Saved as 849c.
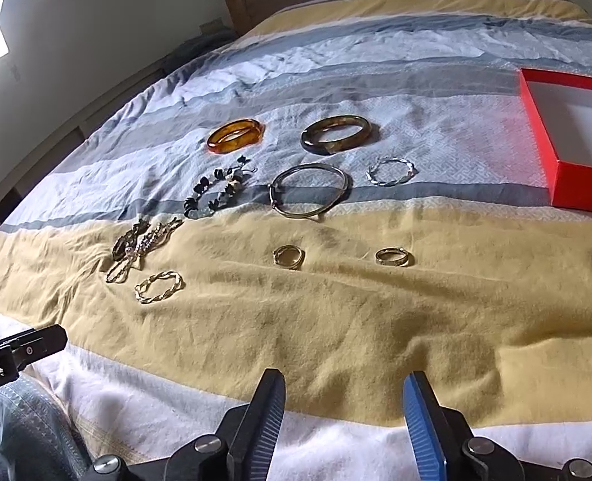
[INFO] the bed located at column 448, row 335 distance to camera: 0.162 m
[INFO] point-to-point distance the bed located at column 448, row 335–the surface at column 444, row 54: 0.580 m
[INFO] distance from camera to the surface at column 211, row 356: 0.192 m
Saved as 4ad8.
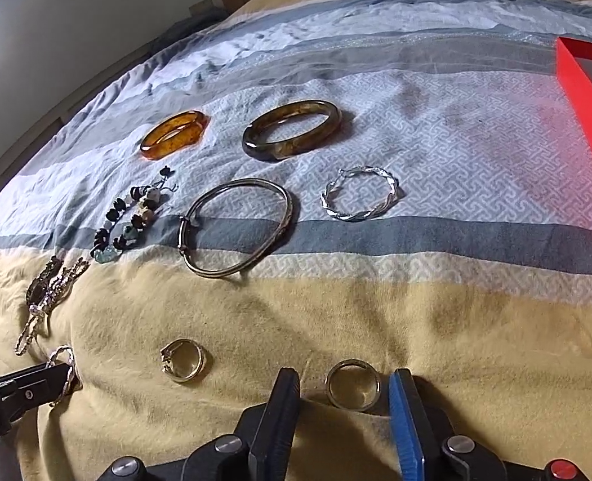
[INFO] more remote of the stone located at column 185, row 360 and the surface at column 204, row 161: the surface at column 204, row 161
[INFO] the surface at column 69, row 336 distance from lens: 0.172 m
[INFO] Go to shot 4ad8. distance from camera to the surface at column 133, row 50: 1.607 m
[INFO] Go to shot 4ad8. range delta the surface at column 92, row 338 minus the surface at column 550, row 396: 0.084 m
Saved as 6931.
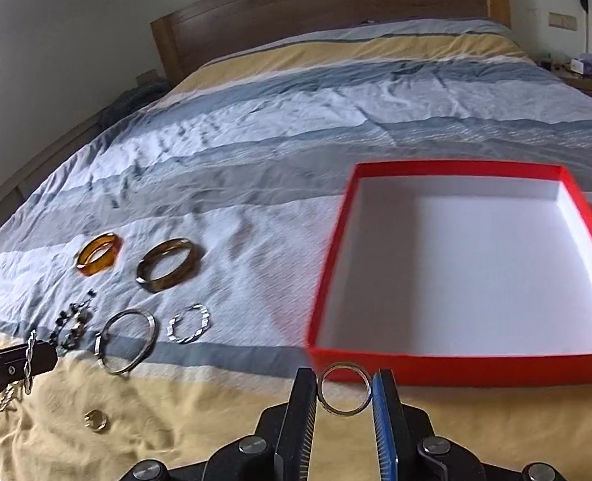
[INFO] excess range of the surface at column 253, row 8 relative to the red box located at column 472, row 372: 1.344 m
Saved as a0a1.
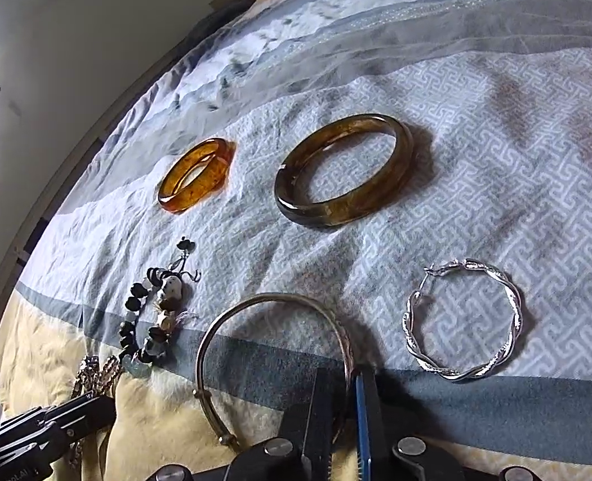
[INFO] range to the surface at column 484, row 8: 0.224 m
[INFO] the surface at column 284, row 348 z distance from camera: 0.126 m
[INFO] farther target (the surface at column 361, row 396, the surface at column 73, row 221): the surface at column 73, row 221
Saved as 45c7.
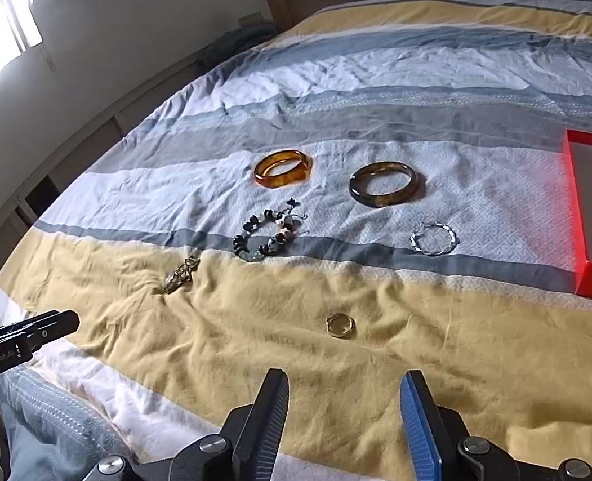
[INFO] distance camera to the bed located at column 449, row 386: 0.194 m
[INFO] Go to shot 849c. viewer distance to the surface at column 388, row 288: 0.194 m
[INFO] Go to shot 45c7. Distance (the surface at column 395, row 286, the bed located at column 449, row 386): 0.095 m
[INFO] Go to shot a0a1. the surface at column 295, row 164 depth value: 0.192 m
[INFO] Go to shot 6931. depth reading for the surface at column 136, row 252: 0.401 m
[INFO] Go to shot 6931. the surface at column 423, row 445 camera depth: 0.067 m
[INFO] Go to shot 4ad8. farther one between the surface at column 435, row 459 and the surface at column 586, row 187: the surface at column 586, row 187
